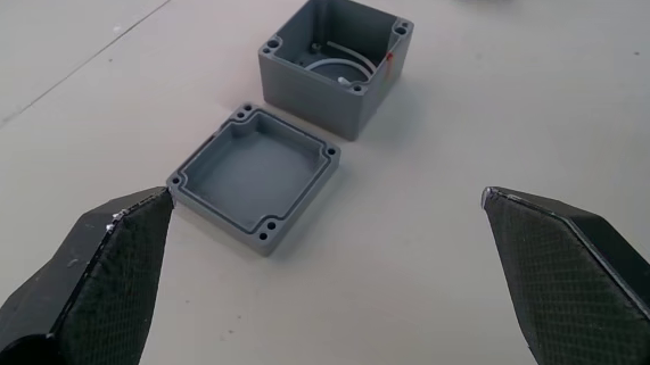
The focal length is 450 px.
What's the grasp width for the lid, in centimetres? Leave out the unit.
Answer: 7.3
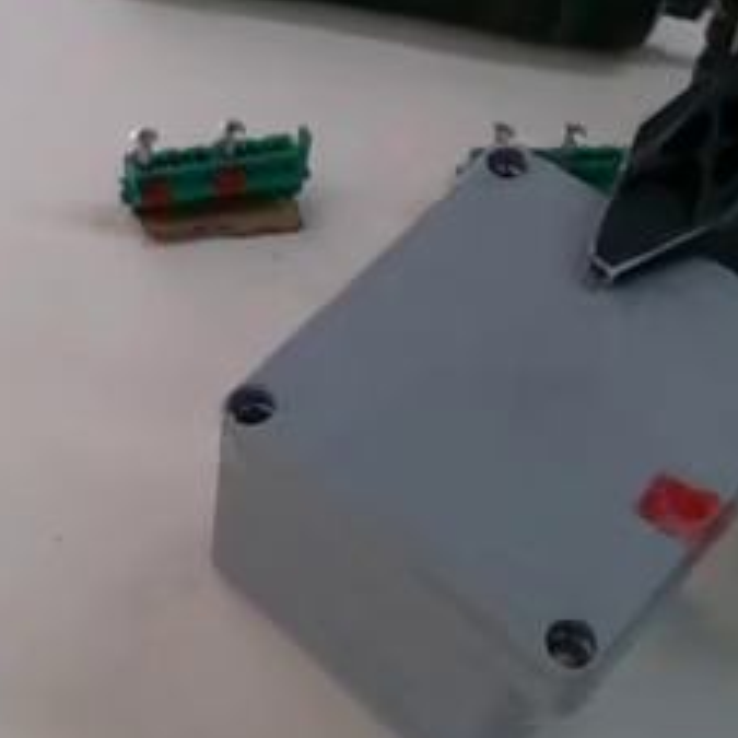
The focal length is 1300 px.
What's the grasp width for the box, in centimetres? Leave out the unit.
Answer: 7.1
